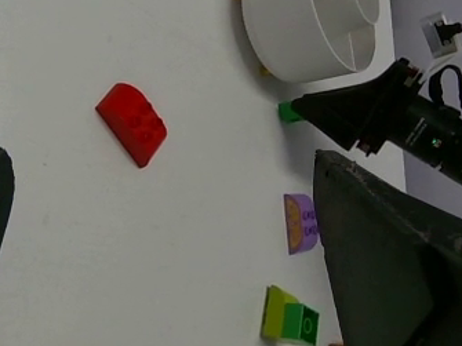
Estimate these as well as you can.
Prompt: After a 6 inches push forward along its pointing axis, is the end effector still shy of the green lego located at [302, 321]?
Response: Nope.

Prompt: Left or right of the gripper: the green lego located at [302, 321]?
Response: right

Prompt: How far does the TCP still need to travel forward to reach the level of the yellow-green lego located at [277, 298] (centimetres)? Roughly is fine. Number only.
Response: 10

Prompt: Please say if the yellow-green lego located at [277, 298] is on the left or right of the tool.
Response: right

